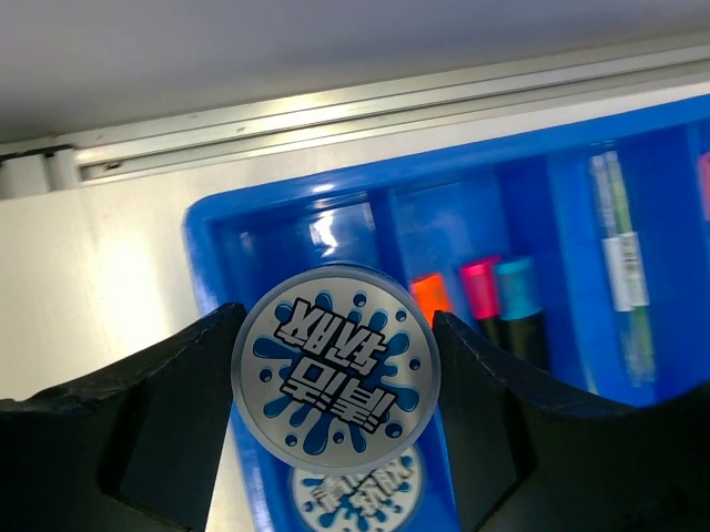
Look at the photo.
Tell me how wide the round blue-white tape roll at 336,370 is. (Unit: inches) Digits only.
2.4
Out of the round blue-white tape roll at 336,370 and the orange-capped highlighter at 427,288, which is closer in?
round blue-white tape roll
